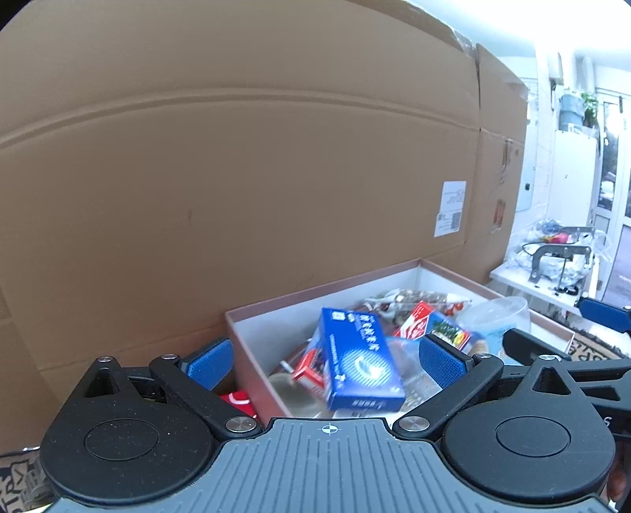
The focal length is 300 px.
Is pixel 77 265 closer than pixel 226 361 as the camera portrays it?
No

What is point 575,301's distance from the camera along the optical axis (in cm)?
50.3

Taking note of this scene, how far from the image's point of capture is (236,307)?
28.8 centimetres

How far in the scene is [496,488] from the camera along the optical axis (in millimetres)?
37

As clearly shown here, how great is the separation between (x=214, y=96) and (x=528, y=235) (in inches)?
41.50

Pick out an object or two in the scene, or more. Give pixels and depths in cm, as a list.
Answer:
- blue carton [356,361]: 21.7 cm

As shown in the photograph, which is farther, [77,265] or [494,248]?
[494,248]

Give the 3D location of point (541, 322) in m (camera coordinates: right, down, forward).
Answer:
(0.254, 0.064, 0.279)

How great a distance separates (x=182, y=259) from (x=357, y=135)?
21.6cm

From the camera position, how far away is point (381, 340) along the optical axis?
0.818 feet

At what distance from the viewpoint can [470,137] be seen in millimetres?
414

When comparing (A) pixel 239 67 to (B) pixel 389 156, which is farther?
(B) pixel 389 156

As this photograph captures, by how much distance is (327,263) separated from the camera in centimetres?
33.6

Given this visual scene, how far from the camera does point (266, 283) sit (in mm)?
299

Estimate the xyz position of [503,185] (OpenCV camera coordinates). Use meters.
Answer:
(0.394, -0.185, 0.559)

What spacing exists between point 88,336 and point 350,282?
0.302 m

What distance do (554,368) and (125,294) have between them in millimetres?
292

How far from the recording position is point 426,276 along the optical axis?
1.400 feet
